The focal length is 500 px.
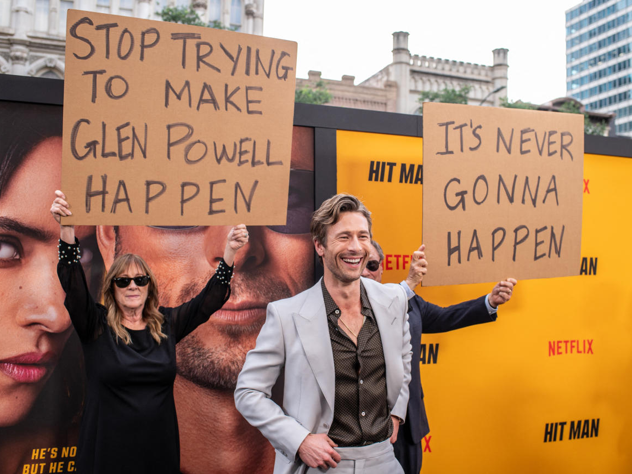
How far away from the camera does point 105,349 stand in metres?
2.17

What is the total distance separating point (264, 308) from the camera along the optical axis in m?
3.16

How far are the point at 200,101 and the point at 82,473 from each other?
1738mm

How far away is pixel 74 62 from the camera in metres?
2.20

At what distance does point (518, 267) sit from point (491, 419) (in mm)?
1327

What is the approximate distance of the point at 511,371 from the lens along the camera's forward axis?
3632 millimetres

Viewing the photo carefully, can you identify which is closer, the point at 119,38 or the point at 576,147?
the point at 119,38

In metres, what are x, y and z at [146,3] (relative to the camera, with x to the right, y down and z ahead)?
(-13.17, -18.15, 38.80)

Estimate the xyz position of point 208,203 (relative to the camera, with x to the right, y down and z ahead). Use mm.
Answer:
(-506, -157, 2363)

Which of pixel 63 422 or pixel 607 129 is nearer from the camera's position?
pixel 63 422

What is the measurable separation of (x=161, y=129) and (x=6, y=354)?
1.52 meters

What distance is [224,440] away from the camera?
305 cm

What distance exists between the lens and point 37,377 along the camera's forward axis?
2.74 metres

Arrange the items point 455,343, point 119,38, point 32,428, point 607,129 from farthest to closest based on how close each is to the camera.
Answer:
point 607,129, point 455,343, point 32,428, point 119,38

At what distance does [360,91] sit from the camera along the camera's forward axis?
44.6m

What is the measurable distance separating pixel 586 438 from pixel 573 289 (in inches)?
43.7

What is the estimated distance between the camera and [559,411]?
373cm

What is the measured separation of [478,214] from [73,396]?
249cm

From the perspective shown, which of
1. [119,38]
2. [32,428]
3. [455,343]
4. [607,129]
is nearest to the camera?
[119,38]

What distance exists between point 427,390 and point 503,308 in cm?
84

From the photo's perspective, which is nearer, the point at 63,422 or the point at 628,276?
the point at 63,422

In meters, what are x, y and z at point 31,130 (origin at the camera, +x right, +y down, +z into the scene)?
(-1.59, -0.59, 2.78)

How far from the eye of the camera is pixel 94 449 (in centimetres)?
214
